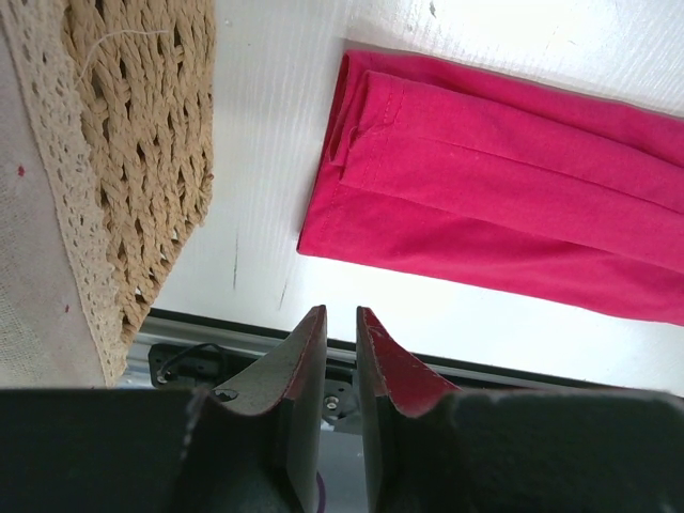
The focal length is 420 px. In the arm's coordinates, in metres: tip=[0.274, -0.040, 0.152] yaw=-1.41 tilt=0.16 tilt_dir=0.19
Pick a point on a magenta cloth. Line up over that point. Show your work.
Magenta cloth: pixel (466, 175)
Going straight down, the gripper lands at: (343, 152)
Error right in the image ~ 0.074 m
Error up in the image ~ -0.015 m
Image right, in the arm's axes = (cos(yaw), sin(yaw)) = (cos(-1.41), sin(-1.41)) = (0.160, -0.987)
Image up, in the arm's axes = (-sin(yaw), cos(yaw)) = (0.987, 0.160)
Move = error right * image right + error up * image up = 0.074 * (0.160, -0.987) + (-0.015) * (0.987, 0.160) = (-0.003, -0.075) m
Goal = tip + move = (0.274, -0.040) + (-0.003, -0.075) = (0.271, -0.115) m
Distance to move = sqrt((-0.003)**2 + (-0.075)**2) = 0.075 m
Lined up already (within 0.02 m)? 0.075 >= 0.02, so no
